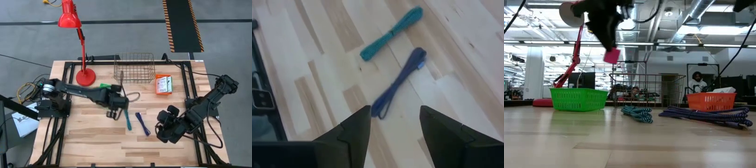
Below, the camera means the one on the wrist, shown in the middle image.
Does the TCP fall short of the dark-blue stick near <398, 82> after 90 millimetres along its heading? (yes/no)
Yes.
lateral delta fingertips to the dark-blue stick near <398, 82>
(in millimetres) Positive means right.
22
